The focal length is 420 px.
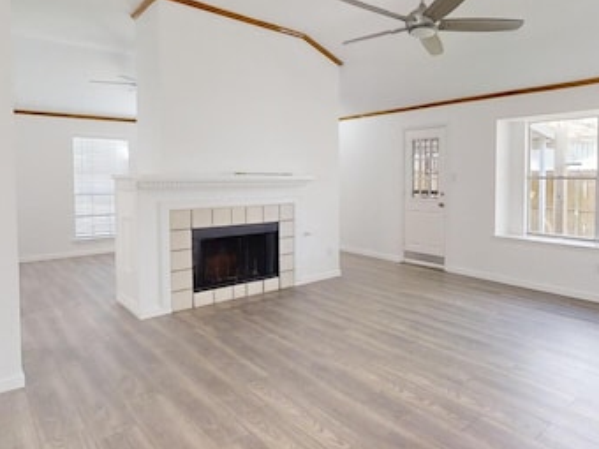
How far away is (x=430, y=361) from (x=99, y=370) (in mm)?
2267

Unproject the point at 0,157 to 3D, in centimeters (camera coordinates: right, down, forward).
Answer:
(-176, -44, 315)

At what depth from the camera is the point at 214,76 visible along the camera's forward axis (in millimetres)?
4668

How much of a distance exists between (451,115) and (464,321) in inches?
124

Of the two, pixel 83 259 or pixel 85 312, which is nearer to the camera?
pixel 85 312

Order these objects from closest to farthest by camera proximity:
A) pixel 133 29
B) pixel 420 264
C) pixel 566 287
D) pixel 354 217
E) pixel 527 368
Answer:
pixel 527 368, pixel 566 287, pixel 133 29, pixel 420 264, pixel 354 217

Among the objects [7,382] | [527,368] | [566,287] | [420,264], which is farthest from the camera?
[420,264]

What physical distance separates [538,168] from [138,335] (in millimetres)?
4712

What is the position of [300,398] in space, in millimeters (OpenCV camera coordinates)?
(50, 1030, 2700)

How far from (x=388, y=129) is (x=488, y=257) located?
2.69 metres

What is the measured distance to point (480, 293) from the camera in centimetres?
460

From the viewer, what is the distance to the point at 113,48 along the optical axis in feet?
19.2

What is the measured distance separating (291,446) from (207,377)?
1.03m

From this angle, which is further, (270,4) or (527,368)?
(270,4)

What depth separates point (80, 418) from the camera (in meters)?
2.80

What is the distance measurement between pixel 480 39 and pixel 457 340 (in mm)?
3051

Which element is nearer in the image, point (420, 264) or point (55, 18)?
point (55, 18)

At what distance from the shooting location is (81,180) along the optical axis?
8.22 m

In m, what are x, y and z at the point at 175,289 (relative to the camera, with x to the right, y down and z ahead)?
(-1.12, 0.61, 4.66)

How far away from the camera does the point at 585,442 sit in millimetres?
1923

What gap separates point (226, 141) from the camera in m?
4.85

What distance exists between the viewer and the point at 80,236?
8168mm

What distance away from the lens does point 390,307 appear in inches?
169
